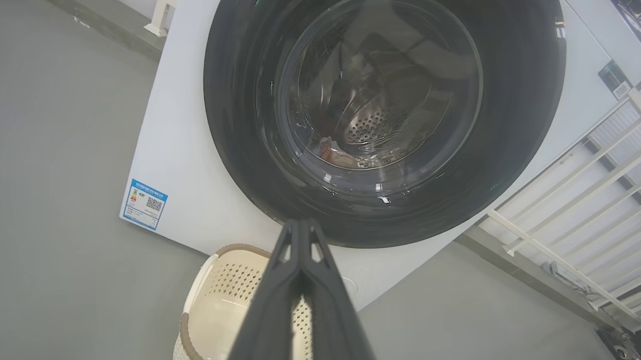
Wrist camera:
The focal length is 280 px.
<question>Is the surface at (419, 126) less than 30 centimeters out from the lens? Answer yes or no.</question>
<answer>no</answer>
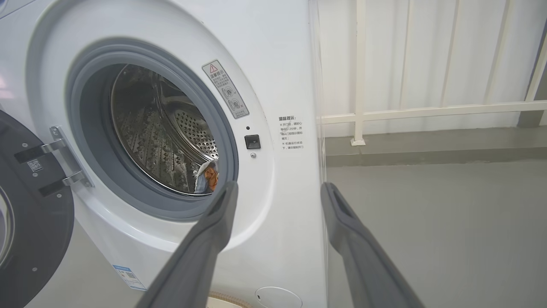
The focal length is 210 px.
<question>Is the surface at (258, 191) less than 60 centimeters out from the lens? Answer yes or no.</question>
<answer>yes</answer>
